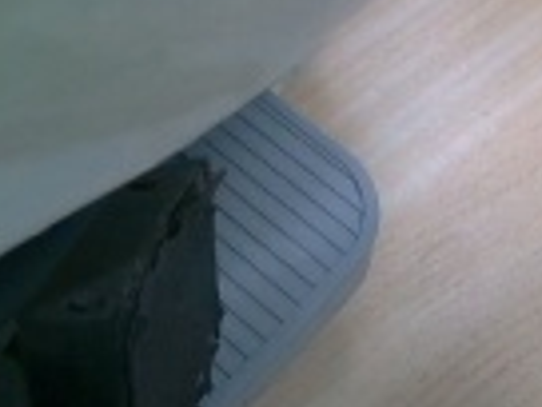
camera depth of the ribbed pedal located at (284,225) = 131 millimeters
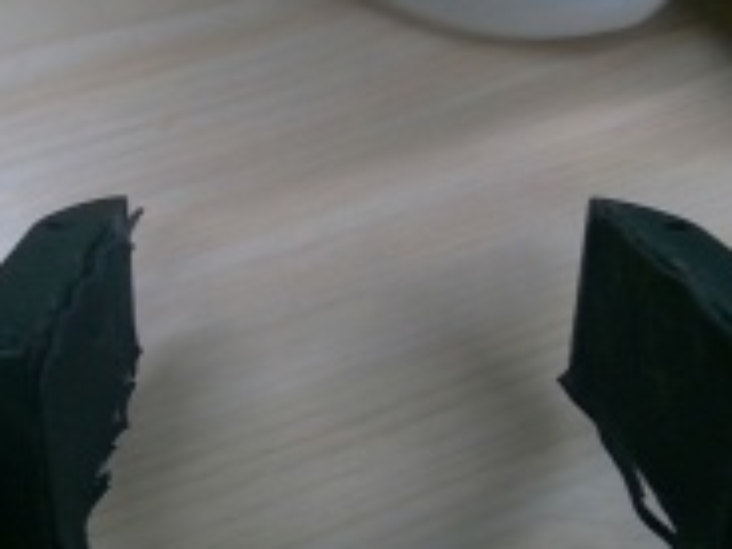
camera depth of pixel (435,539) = 115 millimeters
